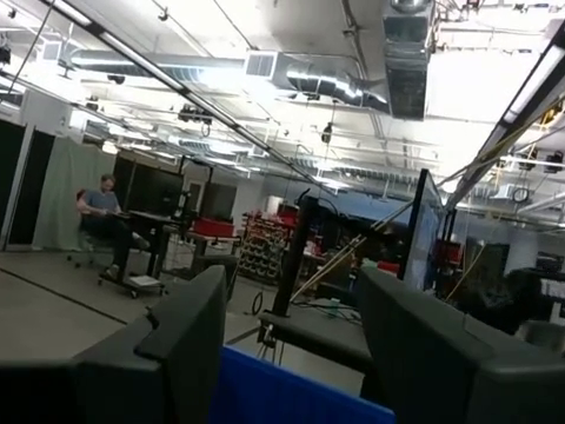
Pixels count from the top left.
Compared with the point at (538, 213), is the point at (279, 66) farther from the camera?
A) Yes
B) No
B
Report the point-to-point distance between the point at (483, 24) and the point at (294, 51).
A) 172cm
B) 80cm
A
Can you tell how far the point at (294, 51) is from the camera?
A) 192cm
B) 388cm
B
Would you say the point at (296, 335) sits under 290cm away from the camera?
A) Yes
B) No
A
